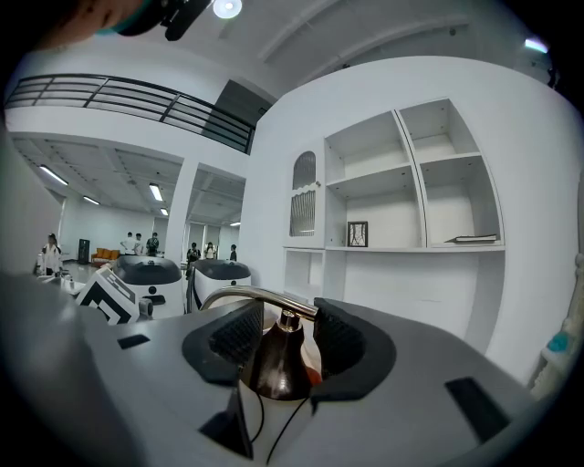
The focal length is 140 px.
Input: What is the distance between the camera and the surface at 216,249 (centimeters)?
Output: 574.7 cm
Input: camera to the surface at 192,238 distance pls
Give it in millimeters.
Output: 5357 mm
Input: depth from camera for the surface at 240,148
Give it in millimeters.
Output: 2231 mm
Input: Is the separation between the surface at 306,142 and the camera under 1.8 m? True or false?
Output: True
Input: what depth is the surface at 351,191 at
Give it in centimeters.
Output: 69.1 cm
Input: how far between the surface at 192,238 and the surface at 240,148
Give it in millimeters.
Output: 4997 mm
